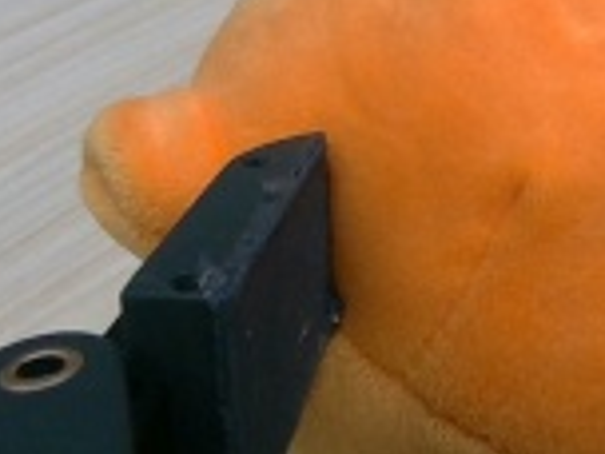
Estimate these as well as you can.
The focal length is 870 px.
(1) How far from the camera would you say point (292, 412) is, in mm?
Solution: Looks like 84 mm.
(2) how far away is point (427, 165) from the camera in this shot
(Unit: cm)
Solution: The depth is 9.1 cm.
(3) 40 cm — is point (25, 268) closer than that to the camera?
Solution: yes
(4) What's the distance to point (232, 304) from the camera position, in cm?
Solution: I'd say 6.9 cm.
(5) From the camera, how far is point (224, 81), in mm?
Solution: Estimated at 105 mm.
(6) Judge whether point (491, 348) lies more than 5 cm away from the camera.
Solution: yes
